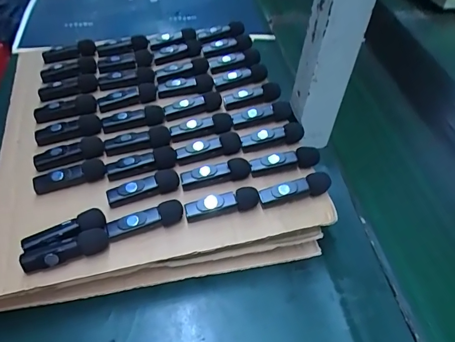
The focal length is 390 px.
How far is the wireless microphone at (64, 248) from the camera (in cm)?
31.0
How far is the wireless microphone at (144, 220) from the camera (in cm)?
32.8
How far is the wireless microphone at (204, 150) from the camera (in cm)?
38.3
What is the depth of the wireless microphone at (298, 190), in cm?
34.7
